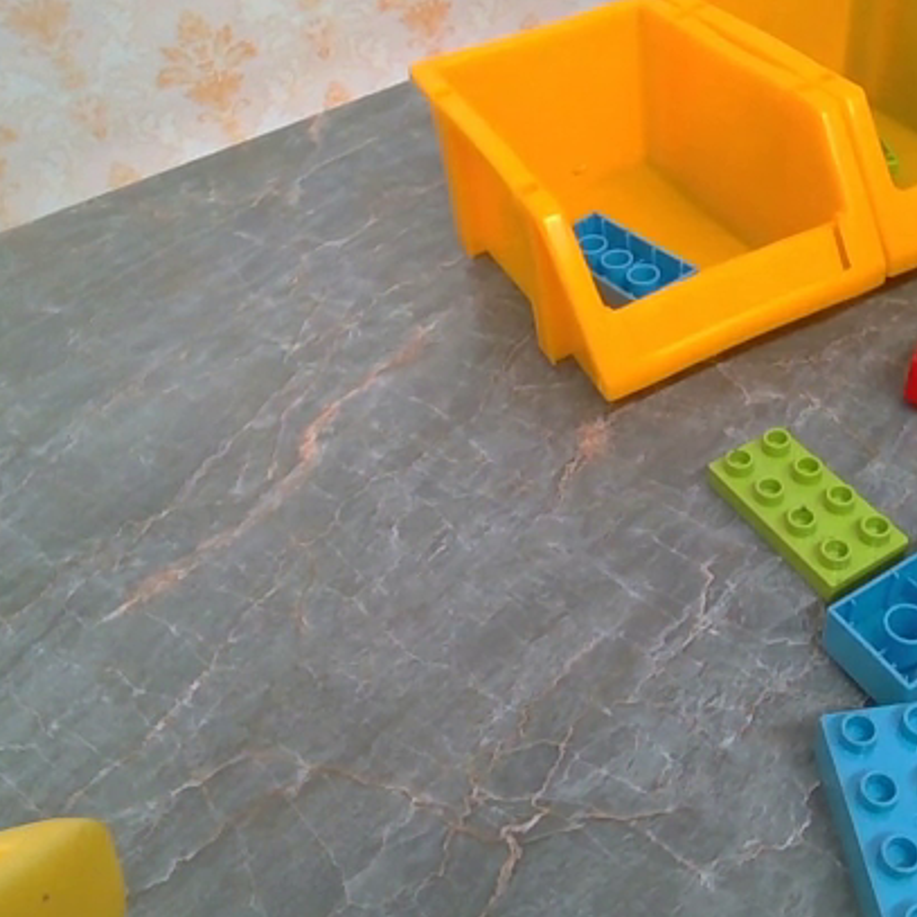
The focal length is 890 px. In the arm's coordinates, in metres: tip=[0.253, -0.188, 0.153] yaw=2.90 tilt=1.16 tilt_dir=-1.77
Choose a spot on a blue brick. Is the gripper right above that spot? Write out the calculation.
Blue brick: at (620, 253)
Going straight down, the gripper lands: below the picture
Offset right in the picture: about 0.017 m
Offset up in the picture: about 0.292 m
Picture right, in the arm's axes = (cos(yaw), sin(yaw)) = (cos(2.90), sin(2.90)) = (-0.971, 0.239)
Picture up, in the arm's axes = (-sin(yaw), cos(yaw)) = (-0.239, -0.971)
Move = offset right * picture right + offset up * picture up = 0.017 * (-0.971, 0.239) + 0.292 * (-0.239, -0.971) = (-0.086, -0.279) m
New position = tip + move = (0.253, -0.188) + (-0.086, -0.279) = (0.167, -0.467) m
Length of the move = sqrt((-0.086)^2 + (-0.279)^2) = 0.292 m
Lined up (within 0.02 m)? 0.292 >= 0.02, so no
